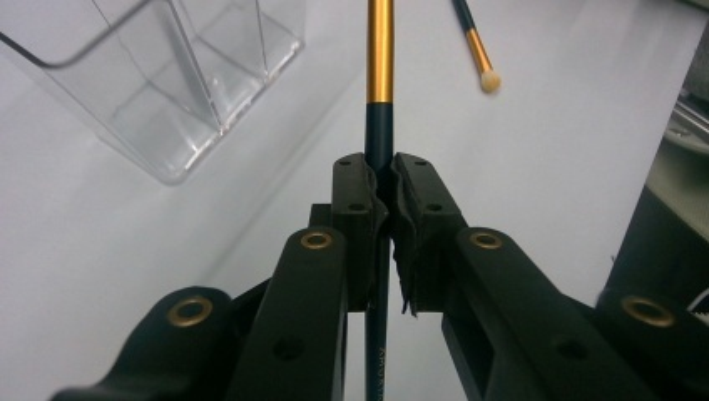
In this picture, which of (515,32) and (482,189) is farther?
(515,32)

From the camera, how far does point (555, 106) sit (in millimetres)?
253

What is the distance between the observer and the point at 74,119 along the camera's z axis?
0.676ft

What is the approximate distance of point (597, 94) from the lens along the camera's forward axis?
0.856ft

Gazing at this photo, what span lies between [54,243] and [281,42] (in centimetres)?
16.0

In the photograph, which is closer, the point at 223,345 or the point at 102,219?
the point at 223,345

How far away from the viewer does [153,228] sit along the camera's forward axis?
192 millimetres

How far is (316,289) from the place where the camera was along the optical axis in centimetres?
6.2

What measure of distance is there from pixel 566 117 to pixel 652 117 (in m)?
0.070

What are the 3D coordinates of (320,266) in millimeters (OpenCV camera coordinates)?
(-6, 12, 68)

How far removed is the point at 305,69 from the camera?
0.236 m

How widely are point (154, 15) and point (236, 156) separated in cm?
9.7

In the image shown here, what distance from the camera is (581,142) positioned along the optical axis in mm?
245

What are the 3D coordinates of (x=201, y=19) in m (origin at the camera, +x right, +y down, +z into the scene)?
(-0.060, -0.071, 0.141)

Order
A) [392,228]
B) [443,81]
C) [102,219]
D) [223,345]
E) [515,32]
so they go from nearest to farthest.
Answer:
1. [223,345]
2. [392,228]
3. [102,219]
4. [443,81]
5. [515,32]

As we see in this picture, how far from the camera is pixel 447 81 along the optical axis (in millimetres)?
248

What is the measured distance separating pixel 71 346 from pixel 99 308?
0.019 meters

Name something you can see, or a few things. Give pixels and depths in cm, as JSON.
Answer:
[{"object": "brush", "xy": [378, 126], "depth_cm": 10.6}]
